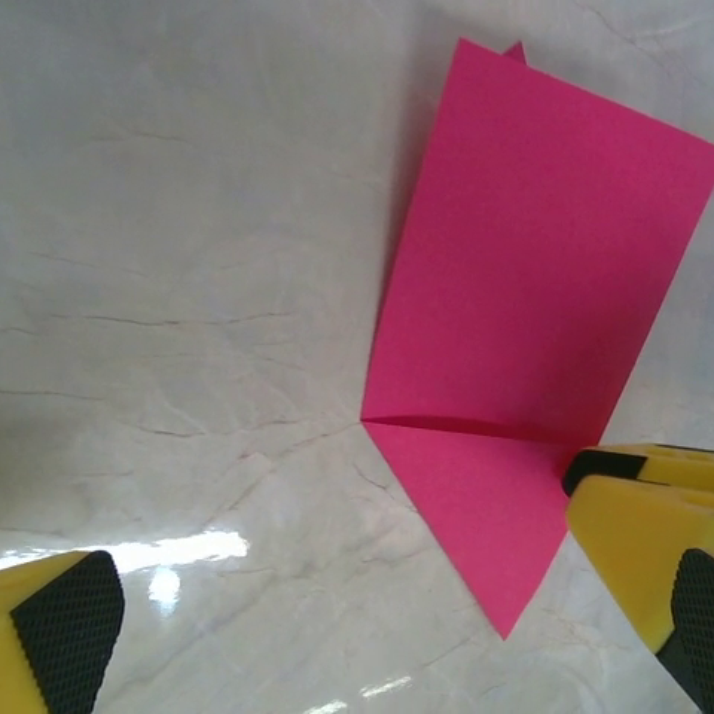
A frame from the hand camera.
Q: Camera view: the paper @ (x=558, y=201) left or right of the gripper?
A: Right.
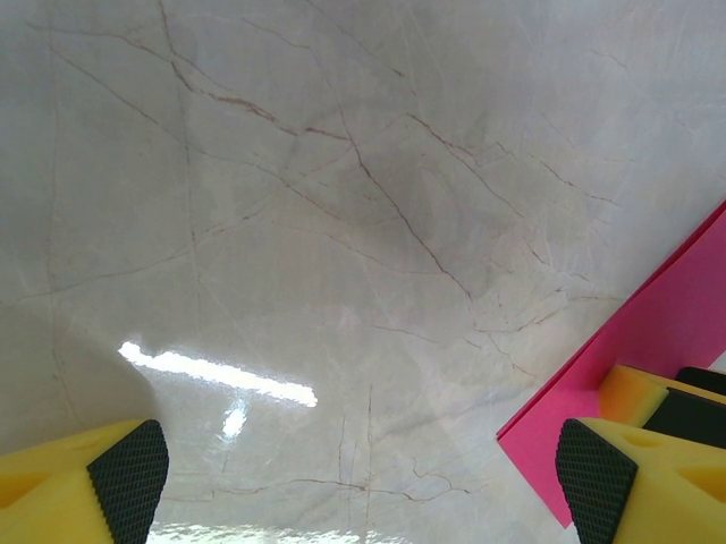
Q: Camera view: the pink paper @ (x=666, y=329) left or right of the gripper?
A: Right.
